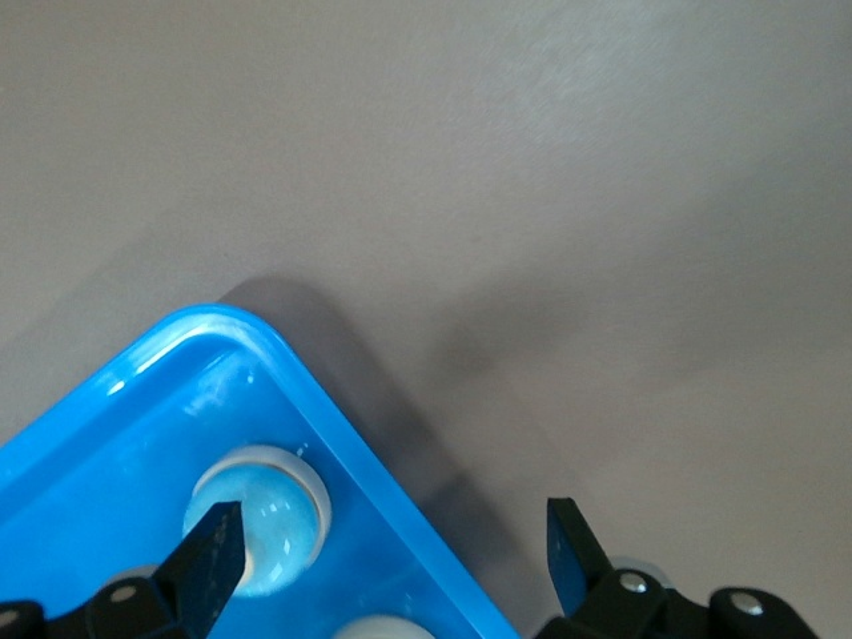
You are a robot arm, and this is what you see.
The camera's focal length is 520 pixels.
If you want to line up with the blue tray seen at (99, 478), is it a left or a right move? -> left
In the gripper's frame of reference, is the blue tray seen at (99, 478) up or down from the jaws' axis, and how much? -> down 2.4 cm
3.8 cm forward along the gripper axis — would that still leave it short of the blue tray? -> yep
